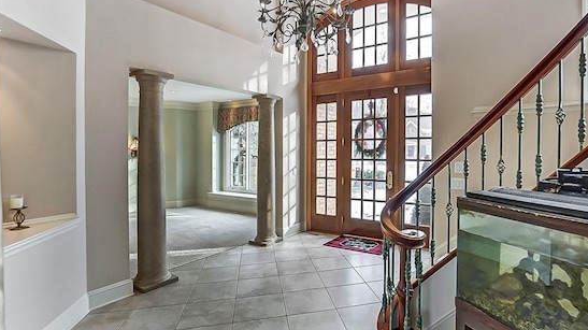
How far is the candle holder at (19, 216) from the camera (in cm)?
244.7
